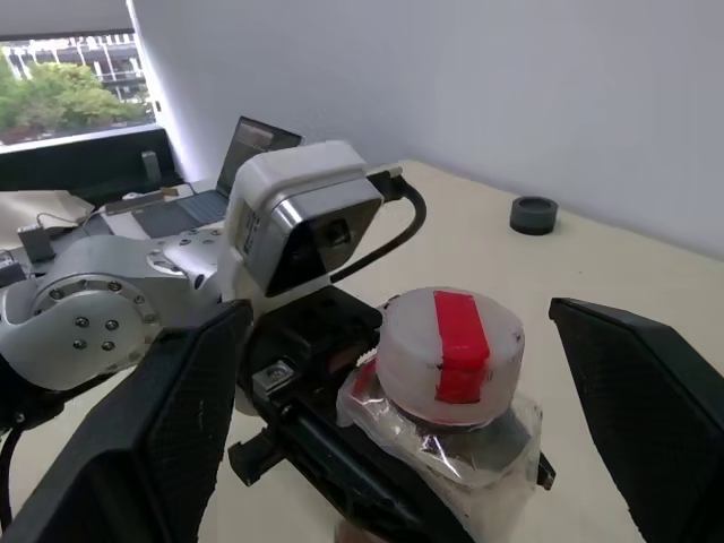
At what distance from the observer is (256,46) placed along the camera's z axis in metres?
1.020

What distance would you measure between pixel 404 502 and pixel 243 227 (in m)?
0.091

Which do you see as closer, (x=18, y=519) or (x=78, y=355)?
(x=18, y=519)

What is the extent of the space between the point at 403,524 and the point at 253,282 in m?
0.087

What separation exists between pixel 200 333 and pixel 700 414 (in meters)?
0.077

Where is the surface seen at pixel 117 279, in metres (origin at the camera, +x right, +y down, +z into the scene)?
(-0.109, 0.004, 0.199)

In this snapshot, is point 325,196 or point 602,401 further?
point 325,196

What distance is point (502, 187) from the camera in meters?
0.735

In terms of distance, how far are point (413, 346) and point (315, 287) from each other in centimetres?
8.5

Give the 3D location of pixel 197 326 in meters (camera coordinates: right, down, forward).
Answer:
(-0.029, 0.010, 0.079)

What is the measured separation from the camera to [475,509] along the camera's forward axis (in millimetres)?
102

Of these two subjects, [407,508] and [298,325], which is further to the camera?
[298,325]

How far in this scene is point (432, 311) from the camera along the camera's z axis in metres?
0.112

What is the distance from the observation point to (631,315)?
0.085 m

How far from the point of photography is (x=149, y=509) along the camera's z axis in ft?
0.199

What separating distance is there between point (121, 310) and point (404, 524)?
161mm

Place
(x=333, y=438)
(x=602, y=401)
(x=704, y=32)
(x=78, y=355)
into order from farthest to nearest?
(x=704, y=32), (x=78, y=355), (x=333, y=438), (x=602, y=401)

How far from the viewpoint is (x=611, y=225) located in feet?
2.033

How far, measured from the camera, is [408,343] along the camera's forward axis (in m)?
0.101

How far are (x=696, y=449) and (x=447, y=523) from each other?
0.057 m

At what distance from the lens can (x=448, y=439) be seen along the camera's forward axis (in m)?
0.106

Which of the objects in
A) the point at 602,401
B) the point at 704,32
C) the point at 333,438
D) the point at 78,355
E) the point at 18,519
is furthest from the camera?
the point at 704,32

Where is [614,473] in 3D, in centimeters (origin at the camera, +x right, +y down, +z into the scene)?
(4.6, 3.6, 8.0)
